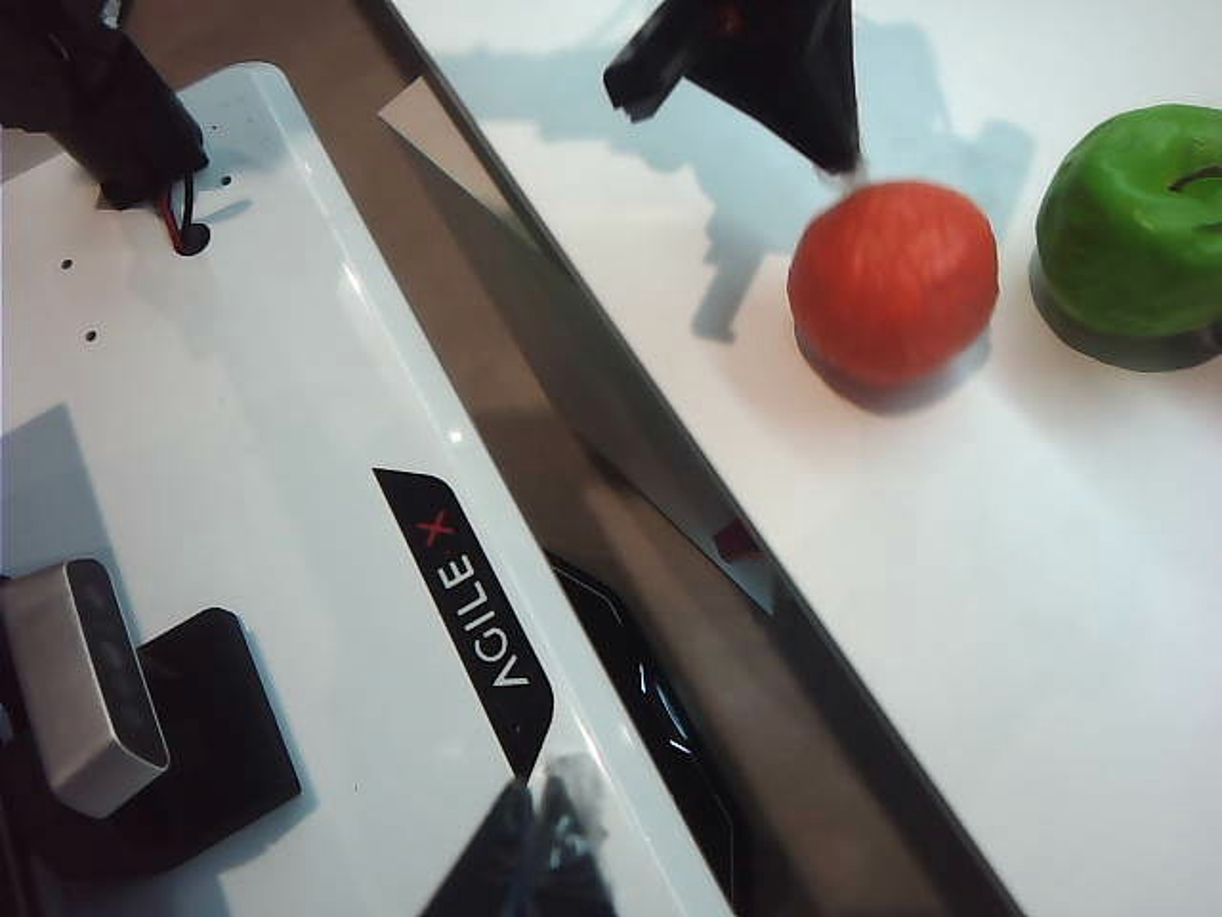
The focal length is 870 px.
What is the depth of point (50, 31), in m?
0.356
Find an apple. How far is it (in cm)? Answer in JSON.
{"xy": [892, 272], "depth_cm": 29.3}
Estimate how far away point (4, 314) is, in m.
0.446
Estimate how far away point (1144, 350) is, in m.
0.341
